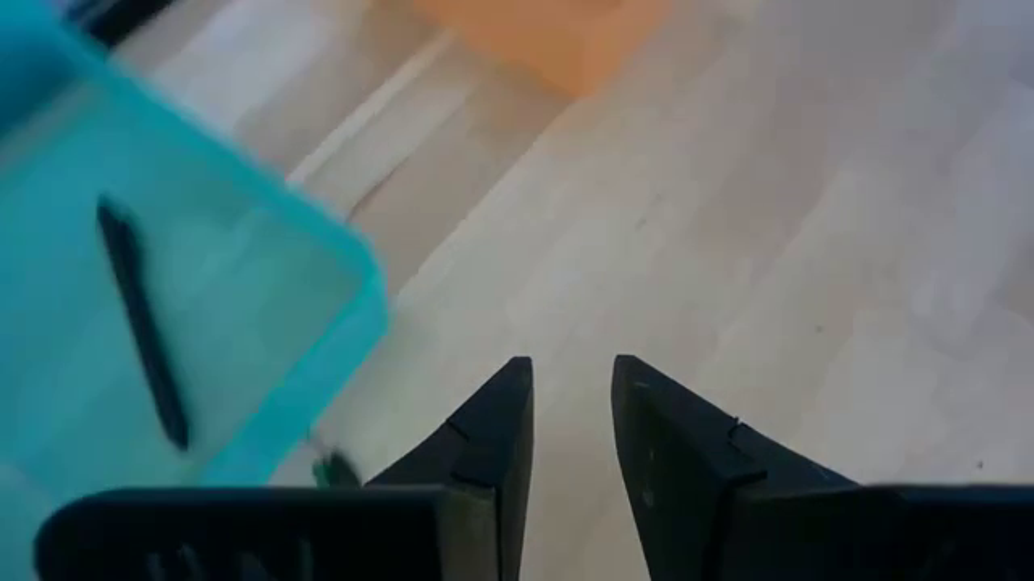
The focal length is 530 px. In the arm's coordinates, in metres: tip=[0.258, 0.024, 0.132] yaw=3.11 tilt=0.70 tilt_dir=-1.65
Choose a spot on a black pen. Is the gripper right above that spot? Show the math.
Black pen: at (144, 323)
Going straight down, the gripper lands at: (532, 441)
Offset right in the image ≈ -0.193 m
Offset up in the image ≈ 0.055 m
Image right, in the arm's axes = (cos(yaw), sin(yaw)) = (cos(3.11), sin(3.11)) = (-1.000, 0.032)
Image up, in the arm's axes = (-sin(yaw), cos(yaw)) = (-0.032, -1.000)
Move = offset right · image right + offset up · image up = -0.193 · (-1.000, 0.032) + 0.055 · (-0.032, -1.000) = (0.191, -0.061) m
New position = tip + move = (0.258, 0.024) + (0.191, -0.061) = (0.449, -0.037) m
Length of the move = √(0.191² + (-0.061)²) = 0.201 m
Lined up (within 0.02 m)? 0.201 ≥ 0.02, so no
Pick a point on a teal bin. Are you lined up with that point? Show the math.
Teal bin: at (193, 307)
Going straight down, the gripper lands at: (532, 441)
Offset right in the image ≈ -0.173 m
Offset up in the image ≈ 0.066 m
Image right, in the arm's axes = (cos(yaw), sin(yaw)) = (cos(3.11), sin(3.11)) = (-1.000, 0.032)
Image up, in the arm's axes = (-sin(yaw), cos(yaw)) = (-0.032, -1.000)
Move = offset right · image right + offset up · image up = -0.173 · (-1.000, 0.032) + 0.066 · (-0.032, -1.000) = (0.171, -0.072) m
New position = tip + move = (0.258, 0.024) + (0.171, -0.072) = (0.429, -0.048) m
Length of the move = √(0.171² + (-0.072)²) = 0.186 m
Lined up (within 0.02 m)? 0.186 ≥ 0.02, so no
